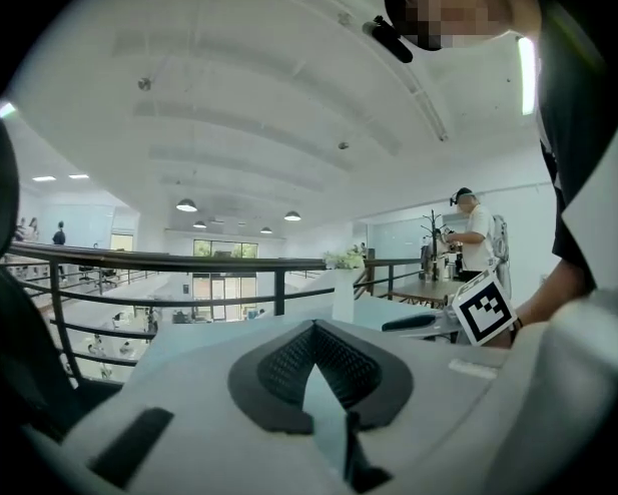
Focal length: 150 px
In the comparison between the surface at column 410, row 168 and the surface at column 436, row 167, the closer to the camera is the surface at column 436, row 167.
In the comparison between the surface at column 398, row 203 and the surface at column 300, row 192, the closer to the camera is the surface at column 398, row 203.
In the comparison between the surface at column 397, row 314 and the surface at column 298, row 232, the closer to the camera is the surface at column 397, row 314.
The camera sees the surface at column 225, row 314 at a depth of 21.3 feet.
